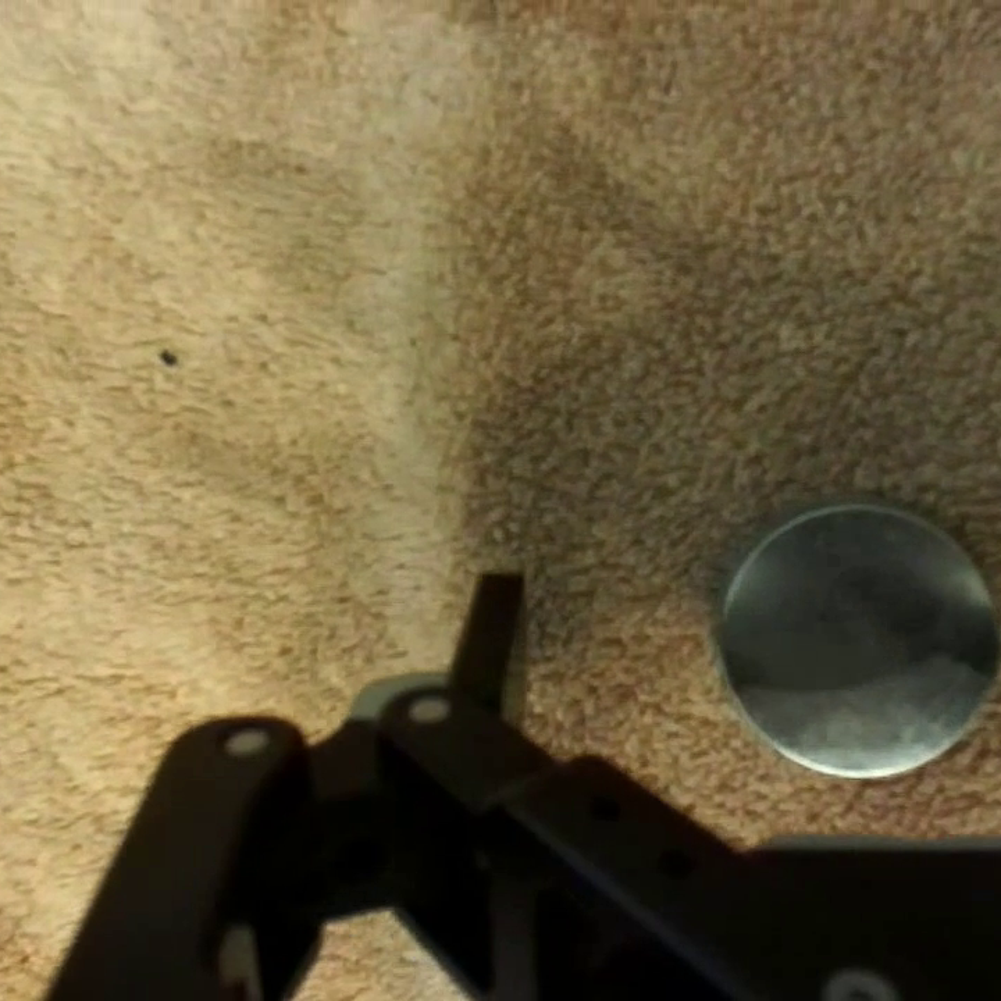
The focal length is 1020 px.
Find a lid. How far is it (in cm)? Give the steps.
Location: (859, 648)
Opposite edges: (789, 521), (931, 758)
Apparent size = √((931 − 789)² + (758 − 521)²) = 276 px
True size ≈ 4.2 cm
Distance = focal length × true size ÷ apparent size = 1020 × 4.2 ÷ 276 = 15.5 cm
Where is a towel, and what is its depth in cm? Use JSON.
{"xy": [121, 223], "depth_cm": 18.3}
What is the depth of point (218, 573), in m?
0.182
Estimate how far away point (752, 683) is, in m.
0.158
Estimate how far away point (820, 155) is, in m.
0.162
